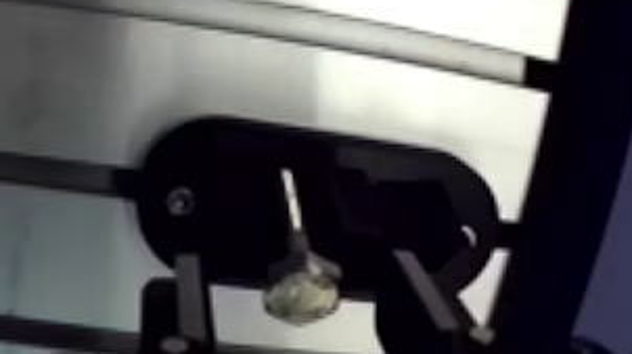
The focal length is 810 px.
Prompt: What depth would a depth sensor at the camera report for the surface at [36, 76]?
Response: 20.0 centimeters

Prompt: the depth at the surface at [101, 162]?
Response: 21.0 centimeters

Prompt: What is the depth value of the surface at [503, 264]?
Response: 24.8 centimeters

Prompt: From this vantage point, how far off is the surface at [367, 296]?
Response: 22.2 centimeters

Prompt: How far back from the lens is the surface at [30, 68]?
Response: 19.9 centimeters

